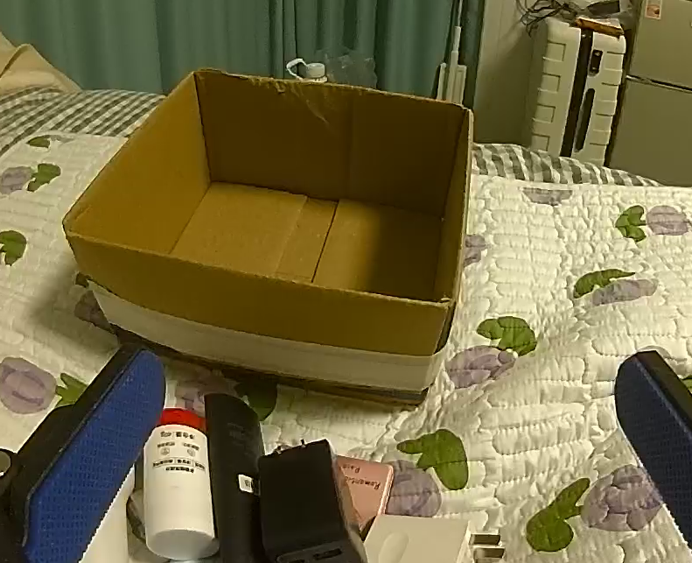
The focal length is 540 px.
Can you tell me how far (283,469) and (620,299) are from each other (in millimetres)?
246

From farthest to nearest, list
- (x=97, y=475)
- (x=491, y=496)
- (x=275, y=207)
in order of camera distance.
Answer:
(x=275, y=207) → (x=491, y=496) → (x=97, y=475)

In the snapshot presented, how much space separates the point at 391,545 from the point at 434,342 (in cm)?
10.6

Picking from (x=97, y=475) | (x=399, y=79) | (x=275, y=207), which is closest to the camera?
(x=97, y=475)

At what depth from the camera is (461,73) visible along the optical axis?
2.061 meters

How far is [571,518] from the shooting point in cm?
23.1

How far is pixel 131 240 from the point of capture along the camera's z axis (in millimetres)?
347

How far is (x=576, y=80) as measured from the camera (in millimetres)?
1508

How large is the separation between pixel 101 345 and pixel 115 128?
1.026ft

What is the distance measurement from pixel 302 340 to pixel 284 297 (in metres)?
0.035

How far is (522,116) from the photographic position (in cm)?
186.3

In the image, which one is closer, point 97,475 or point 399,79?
point 97,475

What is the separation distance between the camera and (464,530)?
9.35 inches

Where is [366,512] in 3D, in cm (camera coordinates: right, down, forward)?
(0.9, 12.4, 27.1)

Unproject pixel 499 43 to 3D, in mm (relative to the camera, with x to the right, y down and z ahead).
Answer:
(605, -929, 1921)

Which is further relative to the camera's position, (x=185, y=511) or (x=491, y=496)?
(x=491, y=496)

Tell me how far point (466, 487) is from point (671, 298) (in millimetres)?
191

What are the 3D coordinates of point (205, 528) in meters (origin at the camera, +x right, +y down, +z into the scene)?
(-0.067, 0.117, 0.230)

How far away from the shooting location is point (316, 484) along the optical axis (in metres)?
0.242

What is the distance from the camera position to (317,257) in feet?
1.358

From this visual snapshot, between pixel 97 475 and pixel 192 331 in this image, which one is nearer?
pixel 97 475

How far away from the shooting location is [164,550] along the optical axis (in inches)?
9.11

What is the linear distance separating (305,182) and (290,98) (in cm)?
8.0
